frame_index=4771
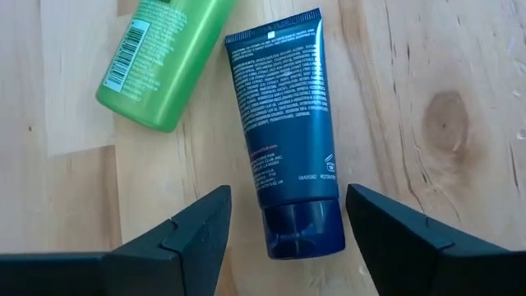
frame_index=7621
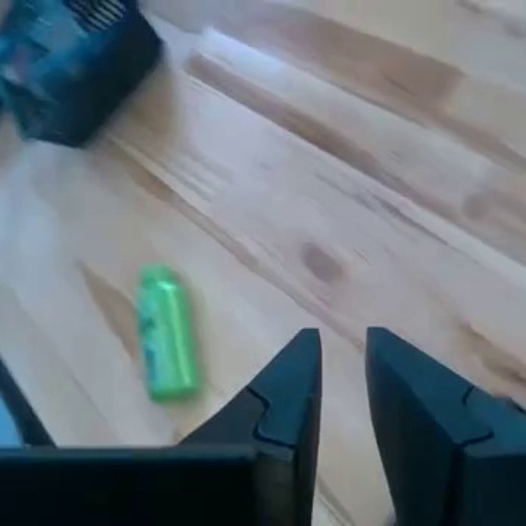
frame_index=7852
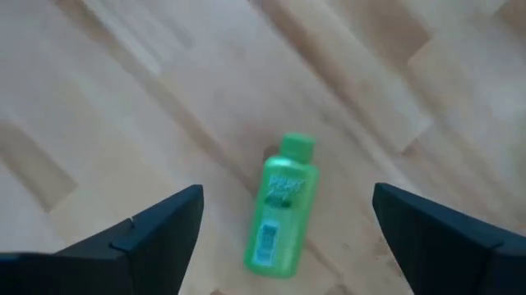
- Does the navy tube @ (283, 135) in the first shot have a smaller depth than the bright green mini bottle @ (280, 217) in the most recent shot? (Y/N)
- Y
